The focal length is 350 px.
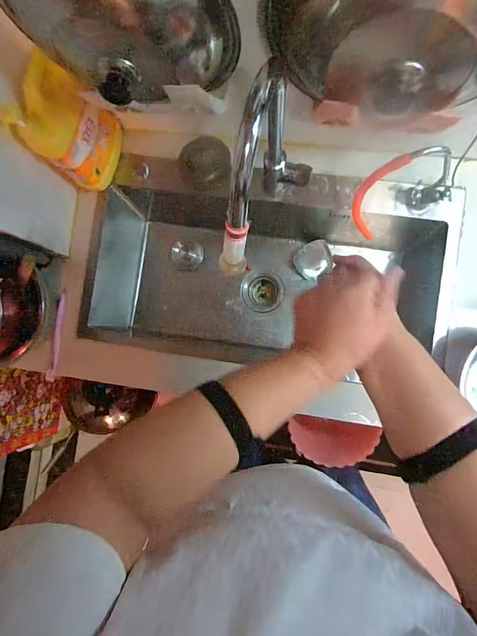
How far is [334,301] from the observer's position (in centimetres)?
35.3

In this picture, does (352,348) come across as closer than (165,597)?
No

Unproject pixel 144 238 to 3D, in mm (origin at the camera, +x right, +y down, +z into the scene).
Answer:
(-247, -210, 937)

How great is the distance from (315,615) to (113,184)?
0.783 m

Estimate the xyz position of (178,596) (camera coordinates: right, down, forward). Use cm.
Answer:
(-4.2, 19.9, 24.8)

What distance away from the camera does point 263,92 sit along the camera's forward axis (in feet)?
1.164

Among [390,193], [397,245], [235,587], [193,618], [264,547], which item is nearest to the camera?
[193,618]

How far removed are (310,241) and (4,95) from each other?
66.0 cm

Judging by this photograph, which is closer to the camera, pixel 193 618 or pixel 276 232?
pixel 193 618

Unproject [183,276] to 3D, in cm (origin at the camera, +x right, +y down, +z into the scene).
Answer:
(-14.2, -11.0, 91.9)

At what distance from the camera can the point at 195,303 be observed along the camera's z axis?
92.7cm

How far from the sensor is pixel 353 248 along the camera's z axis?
35.93 inches

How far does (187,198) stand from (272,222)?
21.5 cm

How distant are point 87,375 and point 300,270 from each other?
0.571 meters

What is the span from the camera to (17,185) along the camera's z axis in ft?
1.910

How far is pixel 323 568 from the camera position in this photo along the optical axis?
0.294m

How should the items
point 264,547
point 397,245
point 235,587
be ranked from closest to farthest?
point 235,587 < point 264,547 < point 397,245

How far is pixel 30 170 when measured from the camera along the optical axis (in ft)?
1.974

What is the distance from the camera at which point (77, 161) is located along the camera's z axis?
65.9 centimetres

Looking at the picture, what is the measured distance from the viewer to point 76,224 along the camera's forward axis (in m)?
0.751

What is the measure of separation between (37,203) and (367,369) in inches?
24.24

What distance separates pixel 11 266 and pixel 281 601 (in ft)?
2.032

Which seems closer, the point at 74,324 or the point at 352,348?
the point at 352,348
